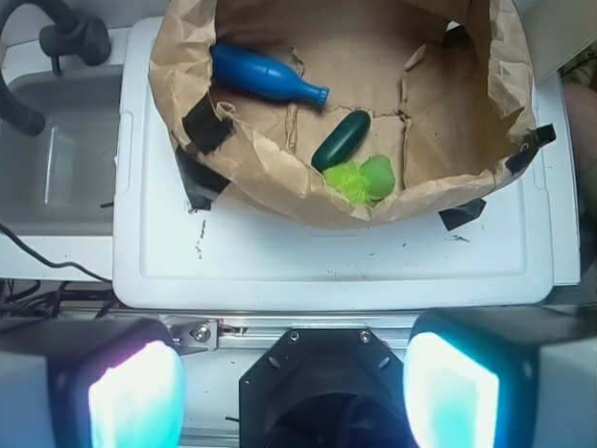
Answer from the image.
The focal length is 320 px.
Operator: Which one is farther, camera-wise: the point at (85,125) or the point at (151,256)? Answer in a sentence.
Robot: The point at (85,125) is more distant.
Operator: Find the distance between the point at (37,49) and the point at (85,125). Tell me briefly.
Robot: Roughly 10.6 centimetres in a straight line.
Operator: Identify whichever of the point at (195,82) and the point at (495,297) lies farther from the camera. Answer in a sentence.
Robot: The point at (495,297), it's more distant.
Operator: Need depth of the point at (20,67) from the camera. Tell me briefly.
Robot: About 31.2 centimetres.
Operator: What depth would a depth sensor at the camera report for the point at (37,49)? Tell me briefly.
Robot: Depth: 31.4 centimetres.
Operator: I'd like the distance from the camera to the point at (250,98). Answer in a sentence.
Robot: It's about 29.9 centimetres away.
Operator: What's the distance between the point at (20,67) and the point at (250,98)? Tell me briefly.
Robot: About 27.6 centimetres, straight-line.
